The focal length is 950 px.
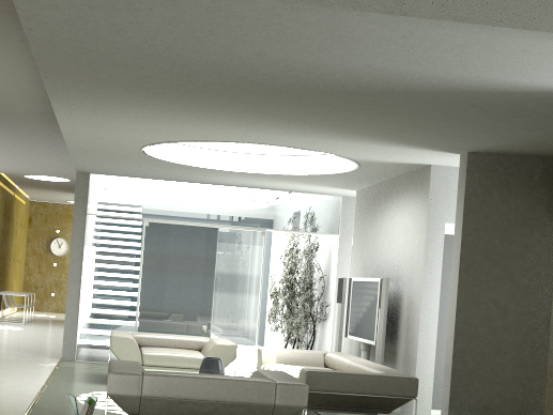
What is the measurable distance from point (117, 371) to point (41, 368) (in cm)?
560

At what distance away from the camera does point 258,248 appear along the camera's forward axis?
13843 mm

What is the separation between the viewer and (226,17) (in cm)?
520

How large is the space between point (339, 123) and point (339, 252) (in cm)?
608

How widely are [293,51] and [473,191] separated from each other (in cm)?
387

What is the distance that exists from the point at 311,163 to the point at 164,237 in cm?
291

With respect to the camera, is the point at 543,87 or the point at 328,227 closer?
the point at 543,87

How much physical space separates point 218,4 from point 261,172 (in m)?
7.08

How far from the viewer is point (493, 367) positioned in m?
9.10

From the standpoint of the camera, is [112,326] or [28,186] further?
[28,186]

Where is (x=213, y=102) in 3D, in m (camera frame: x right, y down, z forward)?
(-0.50, -0.83, 7.61)

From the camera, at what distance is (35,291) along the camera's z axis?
27904mm

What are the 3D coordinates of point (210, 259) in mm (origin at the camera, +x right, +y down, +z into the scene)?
(-963, 753, 13712)

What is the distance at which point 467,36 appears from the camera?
527 cm

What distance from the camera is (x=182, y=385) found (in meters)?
6.77

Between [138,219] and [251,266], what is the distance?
178cm

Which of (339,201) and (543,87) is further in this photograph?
(339,201)

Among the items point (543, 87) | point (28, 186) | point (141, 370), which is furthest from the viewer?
point (28, 186)

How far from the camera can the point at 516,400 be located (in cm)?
912

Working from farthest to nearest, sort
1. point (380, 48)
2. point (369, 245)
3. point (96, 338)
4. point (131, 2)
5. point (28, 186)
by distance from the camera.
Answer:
point (28, 186) → point (96, 338) → point (369, 245) → point (380, 48) → point (131, 2)

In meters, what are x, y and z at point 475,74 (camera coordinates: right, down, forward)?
(1.24, -0.83, 6.10)

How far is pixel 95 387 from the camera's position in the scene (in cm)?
1037

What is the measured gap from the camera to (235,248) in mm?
13786
